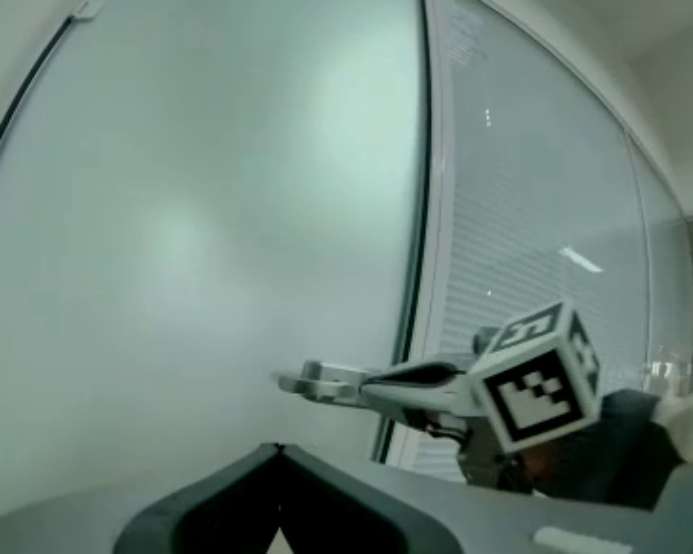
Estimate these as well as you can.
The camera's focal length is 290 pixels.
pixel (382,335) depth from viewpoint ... 50.8 cm
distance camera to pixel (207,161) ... 43.7 cm
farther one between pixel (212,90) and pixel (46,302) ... pixel (212,90)
